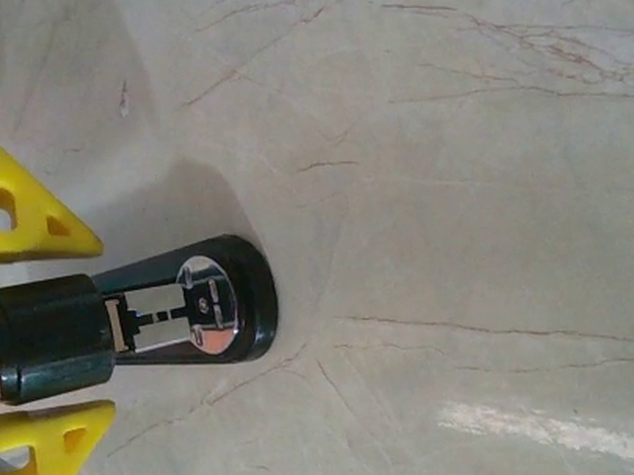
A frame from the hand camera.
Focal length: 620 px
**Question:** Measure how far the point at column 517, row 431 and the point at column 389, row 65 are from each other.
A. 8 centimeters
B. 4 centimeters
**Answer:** A

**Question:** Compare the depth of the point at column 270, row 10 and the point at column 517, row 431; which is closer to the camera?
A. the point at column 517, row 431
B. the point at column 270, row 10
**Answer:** A

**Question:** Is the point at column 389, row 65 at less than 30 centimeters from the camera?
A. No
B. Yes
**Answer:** B

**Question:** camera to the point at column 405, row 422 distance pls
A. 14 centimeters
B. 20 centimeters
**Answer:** A

